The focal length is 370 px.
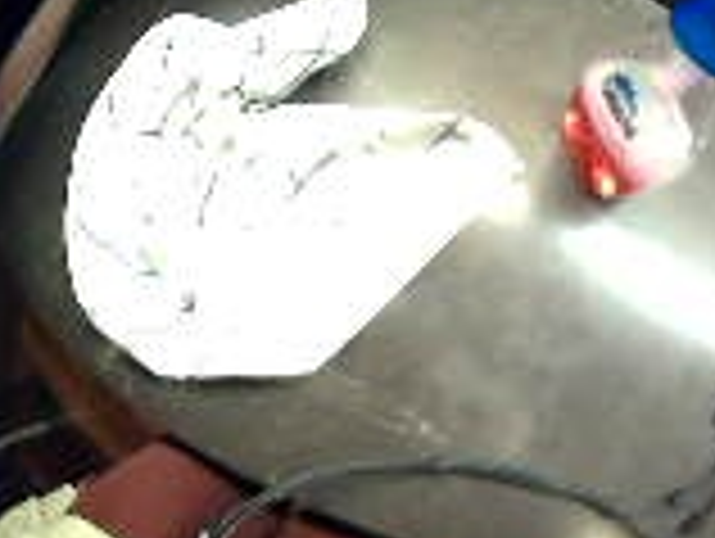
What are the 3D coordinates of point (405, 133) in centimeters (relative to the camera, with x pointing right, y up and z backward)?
(3.0, 10.6, -28.3)

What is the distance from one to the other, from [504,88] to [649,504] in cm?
39.4

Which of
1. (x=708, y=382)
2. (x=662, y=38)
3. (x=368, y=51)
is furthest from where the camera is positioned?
(x=368, y=51)

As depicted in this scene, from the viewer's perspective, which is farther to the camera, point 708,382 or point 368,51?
point 368,51

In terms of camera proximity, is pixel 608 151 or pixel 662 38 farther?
pixel 608 151

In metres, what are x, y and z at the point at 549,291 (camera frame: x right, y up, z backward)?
(0.141, -0.014, -0.250)

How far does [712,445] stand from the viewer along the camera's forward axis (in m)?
0.191

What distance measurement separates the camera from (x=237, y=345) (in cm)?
28.5

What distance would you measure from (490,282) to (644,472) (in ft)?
0.701

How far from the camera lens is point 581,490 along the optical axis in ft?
0.702

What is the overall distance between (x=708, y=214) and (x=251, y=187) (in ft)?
1.293

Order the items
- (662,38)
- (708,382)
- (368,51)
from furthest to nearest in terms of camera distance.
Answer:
(368,51) → (708,382) → (662,38)

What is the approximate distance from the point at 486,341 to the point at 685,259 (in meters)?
0.192

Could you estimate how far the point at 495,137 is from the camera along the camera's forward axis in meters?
0.259

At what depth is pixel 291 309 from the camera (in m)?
0.281

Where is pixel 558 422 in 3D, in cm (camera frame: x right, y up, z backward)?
(14.7, -11.6, -23.3)

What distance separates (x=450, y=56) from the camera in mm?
300

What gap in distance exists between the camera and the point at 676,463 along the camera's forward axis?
0.199 m

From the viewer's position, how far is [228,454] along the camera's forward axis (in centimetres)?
29.2

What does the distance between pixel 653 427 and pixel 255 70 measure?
44.8 cm

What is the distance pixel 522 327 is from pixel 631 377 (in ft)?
0.335

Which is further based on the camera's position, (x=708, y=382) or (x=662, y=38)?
(x=708, y=382)

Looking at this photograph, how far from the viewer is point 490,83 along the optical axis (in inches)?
11.31
